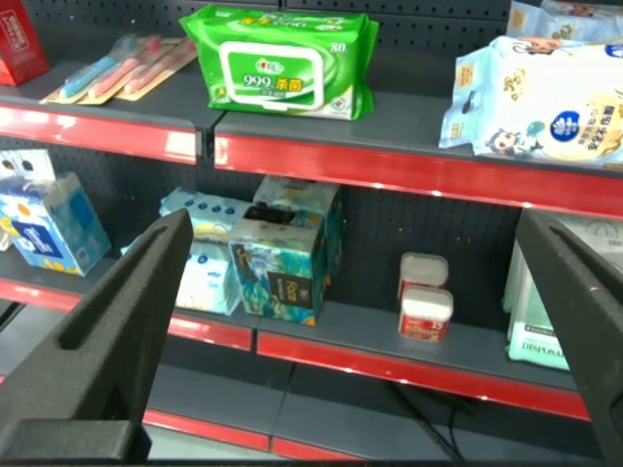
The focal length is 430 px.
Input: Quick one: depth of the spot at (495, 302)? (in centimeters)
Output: 76.5 centimeters
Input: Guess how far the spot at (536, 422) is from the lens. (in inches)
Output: 36.6 inches
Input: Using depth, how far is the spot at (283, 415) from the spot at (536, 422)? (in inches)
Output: 22.5 inches
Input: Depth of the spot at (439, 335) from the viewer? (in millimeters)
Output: 697 millimeters
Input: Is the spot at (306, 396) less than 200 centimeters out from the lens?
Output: yes
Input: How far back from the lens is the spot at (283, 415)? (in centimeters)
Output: 95.4 centimeters
